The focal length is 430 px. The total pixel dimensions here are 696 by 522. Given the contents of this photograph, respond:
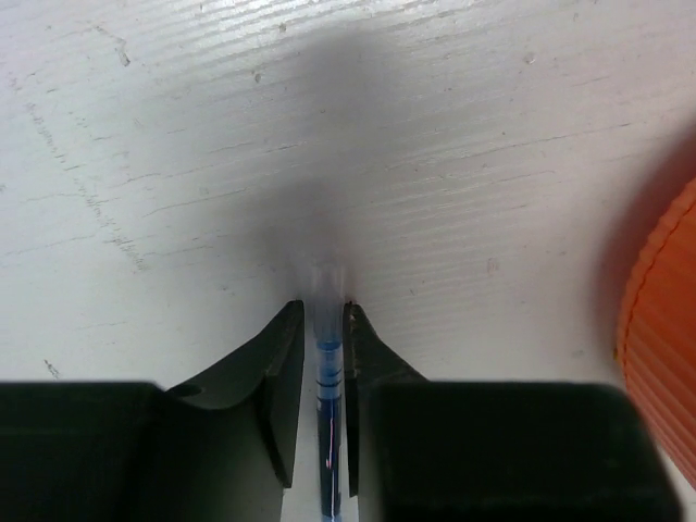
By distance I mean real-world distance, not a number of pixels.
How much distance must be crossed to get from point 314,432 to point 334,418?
0.056 feet

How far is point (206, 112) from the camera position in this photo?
0.120m

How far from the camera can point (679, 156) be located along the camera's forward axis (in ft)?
0.416

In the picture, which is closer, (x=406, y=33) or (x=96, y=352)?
(x=406, y=33)

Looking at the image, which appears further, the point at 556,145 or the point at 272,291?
the point at 272,291

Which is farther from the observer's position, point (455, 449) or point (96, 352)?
point (96, 352)

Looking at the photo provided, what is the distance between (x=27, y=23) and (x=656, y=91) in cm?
17.1

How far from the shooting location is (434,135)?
12.4 cm

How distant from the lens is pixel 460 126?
12.3 centimetres

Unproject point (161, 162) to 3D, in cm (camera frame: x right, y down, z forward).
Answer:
(-5.3, -3.1, 12.6)

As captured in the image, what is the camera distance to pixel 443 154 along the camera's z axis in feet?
0.414

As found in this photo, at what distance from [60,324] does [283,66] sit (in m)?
0.119

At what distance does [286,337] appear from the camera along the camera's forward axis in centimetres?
10.9

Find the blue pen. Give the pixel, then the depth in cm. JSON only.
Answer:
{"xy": [325, 370], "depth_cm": 15.6}

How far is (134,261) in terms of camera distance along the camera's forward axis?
0.463 ft

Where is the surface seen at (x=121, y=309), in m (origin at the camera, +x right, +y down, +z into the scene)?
(-0.077, 0.016, 0.149)

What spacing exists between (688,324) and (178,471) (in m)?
0.115

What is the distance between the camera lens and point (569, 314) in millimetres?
152
